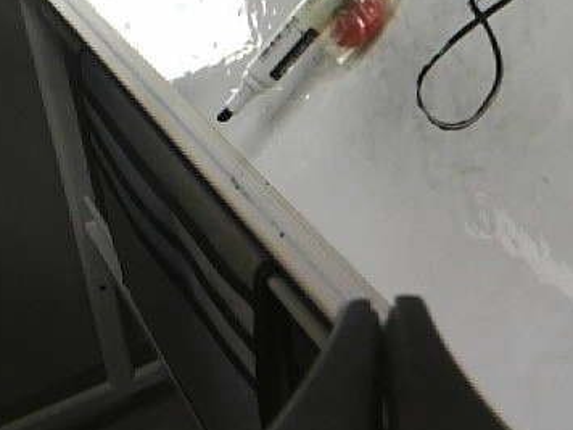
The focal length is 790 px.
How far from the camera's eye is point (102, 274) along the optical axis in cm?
127.7

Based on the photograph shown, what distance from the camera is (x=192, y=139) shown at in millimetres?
416

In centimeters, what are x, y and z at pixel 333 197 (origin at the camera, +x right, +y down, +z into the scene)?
(2.0, -0.7, 32.7)

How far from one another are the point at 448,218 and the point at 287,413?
20.5 centimetres

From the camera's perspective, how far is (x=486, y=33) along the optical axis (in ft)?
0.96

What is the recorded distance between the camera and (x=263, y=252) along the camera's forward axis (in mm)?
350

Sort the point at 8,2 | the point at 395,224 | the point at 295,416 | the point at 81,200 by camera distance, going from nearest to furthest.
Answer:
the point at 295,416
the point at 395,224
the point at 8,2
the point at 81,200

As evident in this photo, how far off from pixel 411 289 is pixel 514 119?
7.1cm

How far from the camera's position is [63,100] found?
3.468 ft

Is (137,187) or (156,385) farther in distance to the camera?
(156,385)

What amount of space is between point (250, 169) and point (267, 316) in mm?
69

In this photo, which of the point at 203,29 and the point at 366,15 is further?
the point at 203,29

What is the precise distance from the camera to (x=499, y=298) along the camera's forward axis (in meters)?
0.26

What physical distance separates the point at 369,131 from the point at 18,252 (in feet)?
3.20

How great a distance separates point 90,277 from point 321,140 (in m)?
0.98

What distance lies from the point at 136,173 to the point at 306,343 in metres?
0.28

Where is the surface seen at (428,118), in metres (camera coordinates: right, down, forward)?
(0.055, -0.037, 0.301)

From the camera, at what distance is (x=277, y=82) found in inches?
15.00

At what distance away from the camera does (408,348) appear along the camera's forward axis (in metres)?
0.09

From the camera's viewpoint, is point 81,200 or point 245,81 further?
point 81,200

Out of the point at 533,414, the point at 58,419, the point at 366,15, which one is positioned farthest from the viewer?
the point at 58,419

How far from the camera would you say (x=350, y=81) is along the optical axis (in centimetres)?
34.3

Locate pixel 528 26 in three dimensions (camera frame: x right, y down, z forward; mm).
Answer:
(89, -69, 278)
